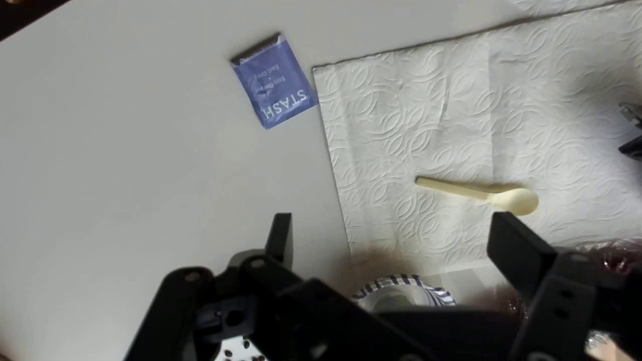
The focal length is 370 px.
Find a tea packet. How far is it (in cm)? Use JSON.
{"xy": [275, 83], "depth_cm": 37.2}
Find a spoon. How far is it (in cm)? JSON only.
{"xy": [482, 194], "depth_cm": 41.6}
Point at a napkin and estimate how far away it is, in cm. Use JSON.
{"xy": [426, 115], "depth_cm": 39.1}
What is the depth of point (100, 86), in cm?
37.5
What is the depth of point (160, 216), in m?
0.43
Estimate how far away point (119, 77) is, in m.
0.37
